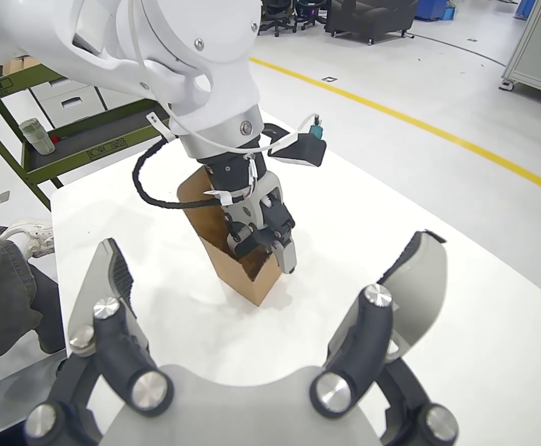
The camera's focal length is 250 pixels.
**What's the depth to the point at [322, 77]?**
252.1 centimetres

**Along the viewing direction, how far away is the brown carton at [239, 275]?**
29.0 centimetres

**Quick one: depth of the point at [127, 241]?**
42.4 centimetres

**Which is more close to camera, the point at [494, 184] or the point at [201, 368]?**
The point at [201, 368]

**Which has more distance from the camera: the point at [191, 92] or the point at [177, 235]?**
The point at [177, 235]

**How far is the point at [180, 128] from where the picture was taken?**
17.5 centimetres

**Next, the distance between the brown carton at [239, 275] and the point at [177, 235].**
19.7 centimetres

